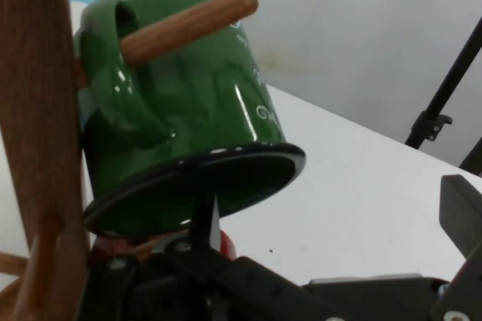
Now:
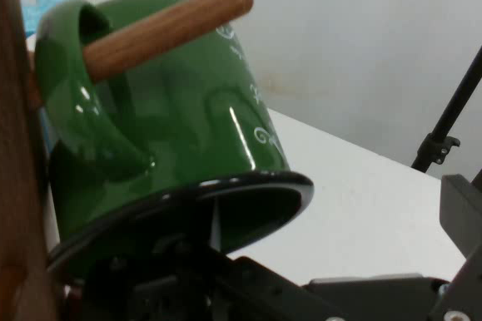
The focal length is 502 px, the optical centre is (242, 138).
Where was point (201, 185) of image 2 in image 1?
[211, 152]
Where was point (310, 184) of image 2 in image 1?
[303, 154]
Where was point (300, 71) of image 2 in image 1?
[301, 48]
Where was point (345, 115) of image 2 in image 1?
[343, 92]
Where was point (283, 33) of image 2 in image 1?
[284, 10]
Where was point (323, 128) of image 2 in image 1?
[321, 104]
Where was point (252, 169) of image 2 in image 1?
[254, 140]
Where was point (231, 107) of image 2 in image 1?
[237, 88]
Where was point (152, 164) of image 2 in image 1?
[173, 134]
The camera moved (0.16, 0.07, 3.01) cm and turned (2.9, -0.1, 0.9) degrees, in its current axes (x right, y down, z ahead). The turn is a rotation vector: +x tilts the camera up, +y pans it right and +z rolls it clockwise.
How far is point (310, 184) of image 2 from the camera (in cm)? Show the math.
In image 1: (303, 154)
Lens distortion: small
Corrected for the turn = (303, 154) rotated by (-2.9, 0.1, -0.9) degrees = (305, 179)
Shift in x = 305 − 310 = -5 px, too small to triangulate
Depth ≈ 16.2 cm
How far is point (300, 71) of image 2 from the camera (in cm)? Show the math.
In image 1: (301, 48)
Lens distortion: small
Corrected for the turn = (301, 48) rotated by (-2.9, 0.1, -0.9) degrees = (300, 73)
Shift in y = 73 − 71 = 2 px, too small to triangulate
Depth ≈ 102.2 cm
